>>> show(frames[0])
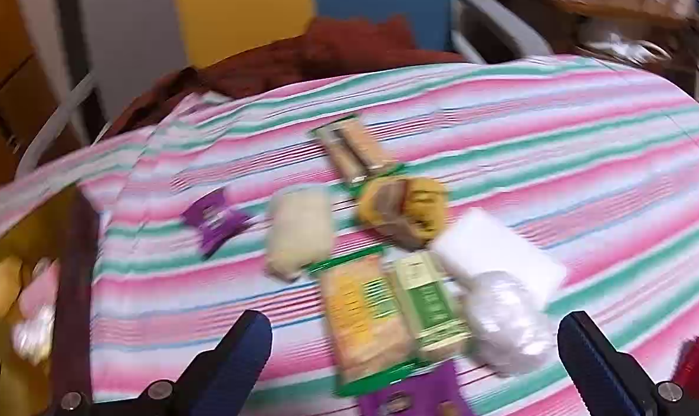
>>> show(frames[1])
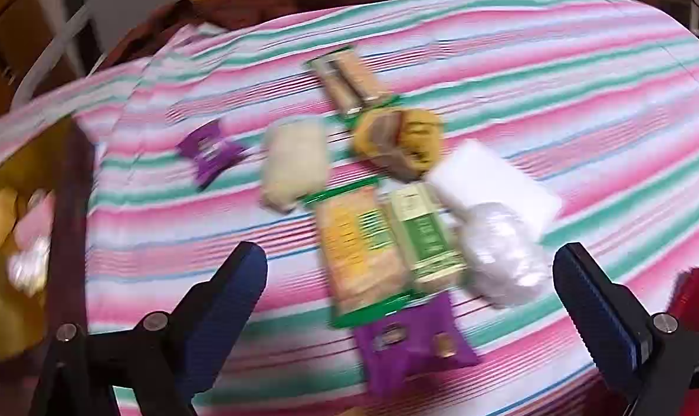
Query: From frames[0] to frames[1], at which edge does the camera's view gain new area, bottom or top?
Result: Bottom
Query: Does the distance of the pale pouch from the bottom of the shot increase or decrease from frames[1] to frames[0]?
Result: Decrease
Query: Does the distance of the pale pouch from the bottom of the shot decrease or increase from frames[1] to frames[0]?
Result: Decrease
